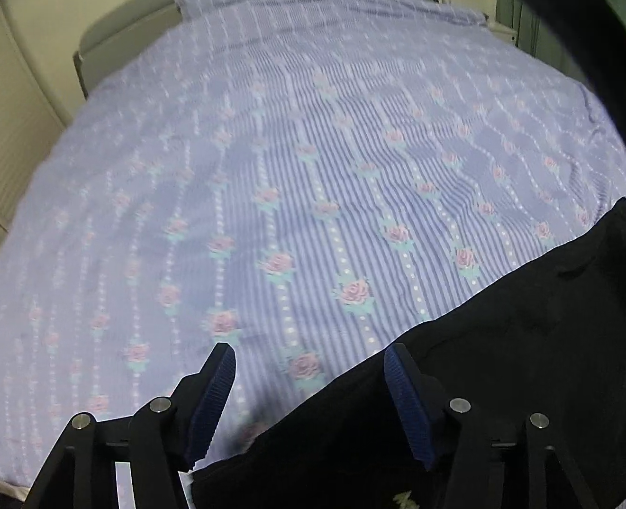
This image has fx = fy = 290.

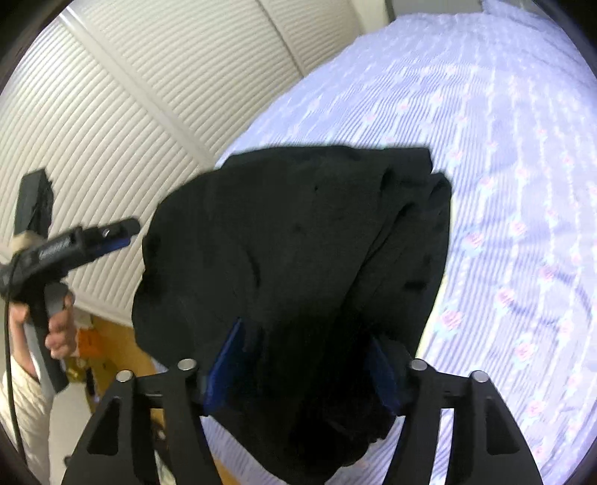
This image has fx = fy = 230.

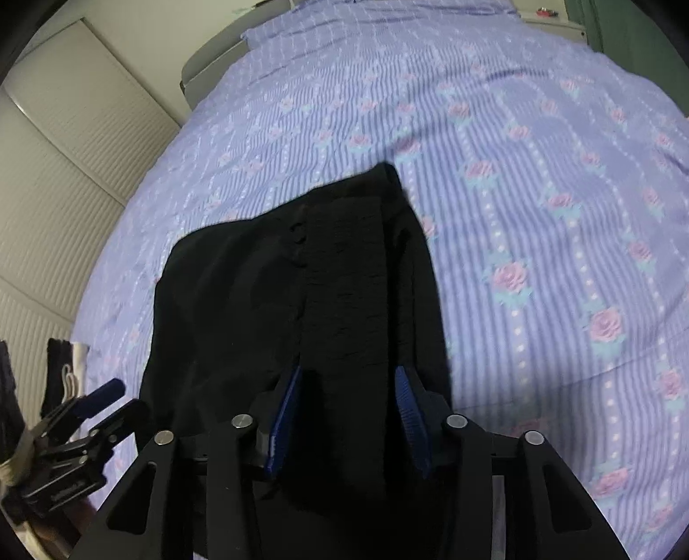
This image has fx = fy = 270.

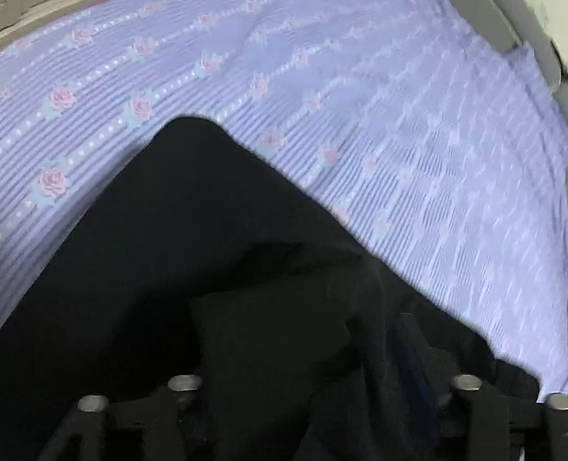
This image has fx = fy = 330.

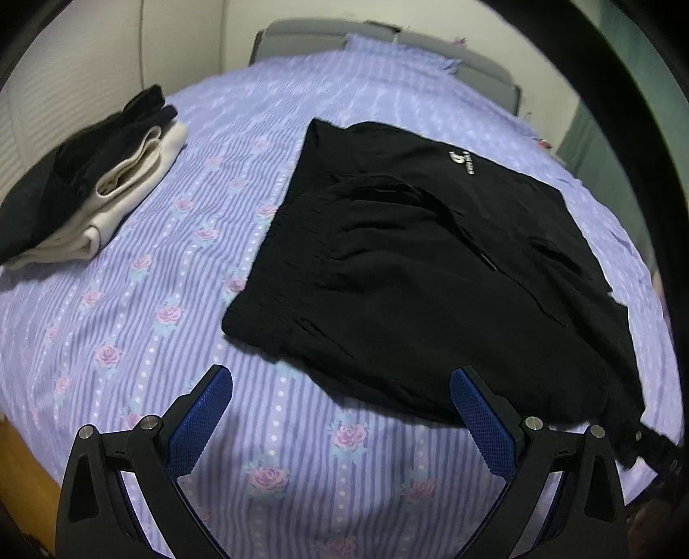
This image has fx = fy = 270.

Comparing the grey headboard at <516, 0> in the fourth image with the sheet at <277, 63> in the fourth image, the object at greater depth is the grey headboard.
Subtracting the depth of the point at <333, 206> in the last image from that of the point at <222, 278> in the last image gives -3.3 centimetres.
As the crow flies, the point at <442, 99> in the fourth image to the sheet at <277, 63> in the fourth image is 41.9 centimetres.
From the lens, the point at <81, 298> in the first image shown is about 25.5 centimetres away.
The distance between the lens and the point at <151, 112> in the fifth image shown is 20.6 centimetres.
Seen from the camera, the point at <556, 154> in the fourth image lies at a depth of 109.3 centimetres.
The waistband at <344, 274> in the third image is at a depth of 13.9 centimetres.
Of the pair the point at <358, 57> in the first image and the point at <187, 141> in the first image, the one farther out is the point at <358, 57> in the first image.
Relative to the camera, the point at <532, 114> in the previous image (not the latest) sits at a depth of 102.6 centimetres.
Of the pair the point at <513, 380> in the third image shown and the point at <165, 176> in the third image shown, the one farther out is the point at <165, 176> in the third image shown.
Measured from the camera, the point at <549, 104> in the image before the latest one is 113.3 centimetres away.
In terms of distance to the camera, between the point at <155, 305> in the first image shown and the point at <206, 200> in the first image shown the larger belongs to the point at <206, 200> in the first image shown.
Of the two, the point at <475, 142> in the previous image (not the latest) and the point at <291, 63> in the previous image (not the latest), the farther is the point at <475, 142> in the previous image (not the latest).
